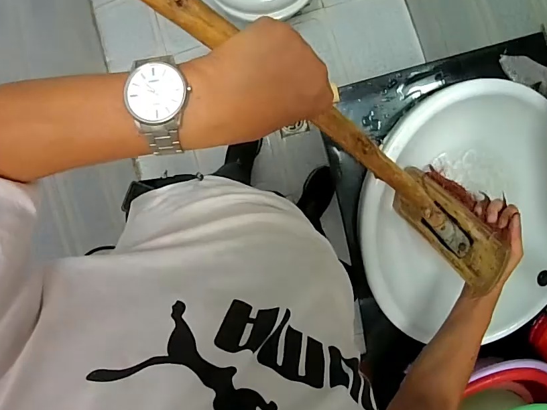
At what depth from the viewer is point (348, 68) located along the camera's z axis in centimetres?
138.8

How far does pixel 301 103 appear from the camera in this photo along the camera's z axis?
28.8 centimetres

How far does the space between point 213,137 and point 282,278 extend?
0.551ft

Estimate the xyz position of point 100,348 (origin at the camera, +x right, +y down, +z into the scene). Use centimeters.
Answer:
(-9.8, 8.9, 22.1)

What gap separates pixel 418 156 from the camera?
2.339 feet

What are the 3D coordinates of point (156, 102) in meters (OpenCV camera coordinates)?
(-0.070, -0.062, 0.237)

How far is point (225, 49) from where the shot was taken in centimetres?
25.4

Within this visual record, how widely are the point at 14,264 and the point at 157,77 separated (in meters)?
0.155

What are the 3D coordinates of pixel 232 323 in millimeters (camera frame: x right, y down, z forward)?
(-26, 86, 288)

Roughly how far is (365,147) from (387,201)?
313 mm

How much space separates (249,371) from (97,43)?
4.722 feet

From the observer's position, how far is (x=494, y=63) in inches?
25.10

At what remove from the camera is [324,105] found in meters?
0.303

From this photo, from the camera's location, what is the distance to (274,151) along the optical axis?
146.7cm

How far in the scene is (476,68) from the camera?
2.113 feet

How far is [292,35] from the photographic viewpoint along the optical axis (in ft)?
0.892
